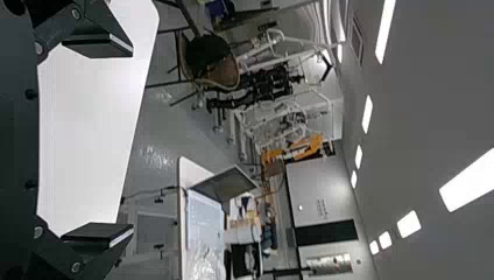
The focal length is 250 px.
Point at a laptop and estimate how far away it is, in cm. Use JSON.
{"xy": [210, 195], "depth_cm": 121.3}
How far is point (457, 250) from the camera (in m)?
3.01
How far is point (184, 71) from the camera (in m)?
2.05
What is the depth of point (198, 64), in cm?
214.8
